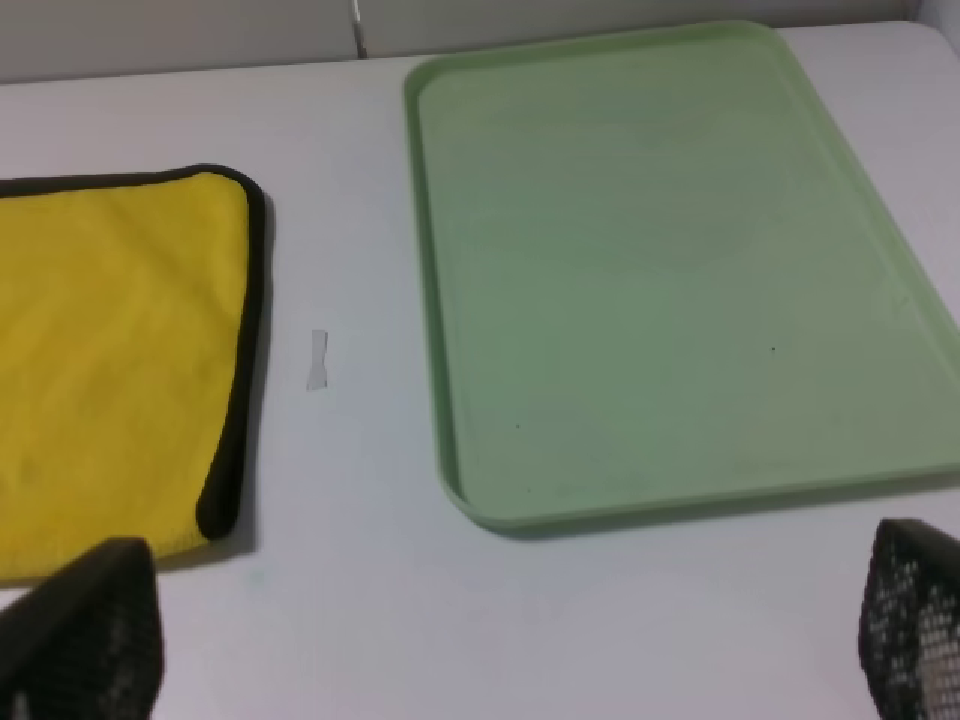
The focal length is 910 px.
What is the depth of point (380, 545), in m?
0.420
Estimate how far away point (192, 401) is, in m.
0.470
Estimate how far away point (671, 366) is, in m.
0.479
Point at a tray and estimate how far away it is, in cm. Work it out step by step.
Pixel: (660, 270)
Opposite edges: (429, 302), (907, 243)
Size in pixels = √((907 - 429)² + (302 - 243)²) = 482 px
Physical size ≈ 27.6 cm
Distance = focal length · physical size / size in pixels = 910 · 27.6 / 482 = 52.1 cm
